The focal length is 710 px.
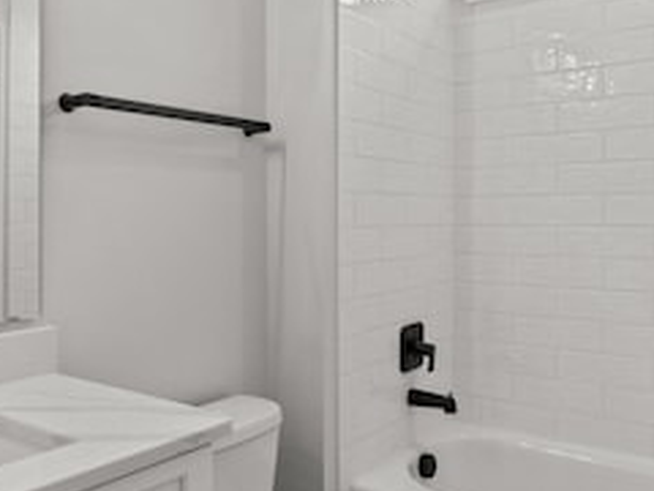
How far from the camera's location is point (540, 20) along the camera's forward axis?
2538mm

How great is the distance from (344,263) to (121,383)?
2.38 ft

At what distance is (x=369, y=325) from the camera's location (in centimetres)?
225

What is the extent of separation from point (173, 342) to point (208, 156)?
1.72ft

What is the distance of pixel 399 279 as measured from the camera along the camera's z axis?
2.41 m

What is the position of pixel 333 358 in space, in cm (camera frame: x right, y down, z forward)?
(2, 33, 210)

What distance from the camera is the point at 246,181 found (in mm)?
2123

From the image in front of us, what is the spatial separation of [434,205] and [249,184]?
80 centimetres

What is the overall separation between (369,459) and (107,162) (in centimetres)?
124

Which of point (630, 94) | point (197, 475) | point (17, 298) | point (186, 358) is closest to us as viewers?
point (197, 475)

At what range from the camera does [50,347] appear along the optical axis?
155cm

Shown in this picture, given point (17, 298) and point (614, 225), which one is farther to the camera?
point (614, 225)

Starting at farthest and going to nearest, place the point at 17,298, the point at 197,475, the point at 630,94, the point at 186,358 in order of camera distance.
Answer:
the point at 630,94
the point at 186,358
the point at 17,298
the point at 197,475

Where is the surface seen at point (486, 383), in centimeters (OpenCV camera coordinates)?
(61, 52, 272)

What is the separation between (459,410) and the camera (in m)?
2.76

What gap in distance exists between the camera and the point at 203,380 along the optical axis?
1975 mm

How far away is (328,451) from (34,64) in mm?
1324

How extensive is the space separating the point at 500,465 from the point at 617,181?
1.08 meters

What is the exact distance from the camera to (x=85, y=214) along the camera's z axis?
5.49ft

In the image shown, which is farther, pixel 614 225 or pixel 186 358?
pixel 614 225

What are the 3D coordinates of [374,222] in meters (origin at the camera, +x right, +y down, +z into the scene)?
(0.15, -0.08, 2.27)

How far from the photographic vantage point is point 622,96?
93.8 inches

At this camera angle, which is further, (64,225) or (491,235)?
(491,235)
